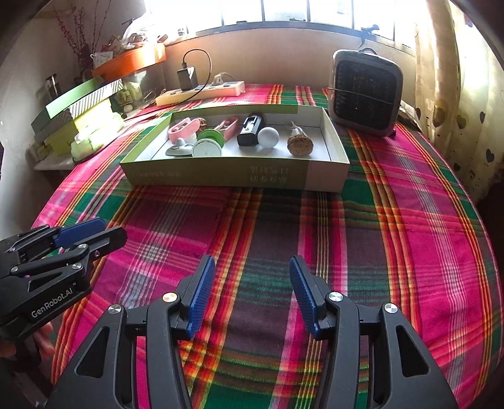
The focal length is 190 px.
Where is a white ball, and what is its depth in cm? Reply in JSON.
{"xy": [268, 137], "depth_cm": 21.8}
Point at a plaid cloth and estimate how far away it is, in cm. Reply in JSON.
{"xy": [403, 238], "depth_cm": 13.4}
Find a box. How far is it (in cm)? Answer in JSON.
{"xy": [252, 166], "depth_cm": 16.6}
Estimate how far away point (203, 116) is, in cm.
27.5
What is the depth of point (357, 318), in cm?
6.1
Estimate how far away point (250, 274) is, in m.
0.132
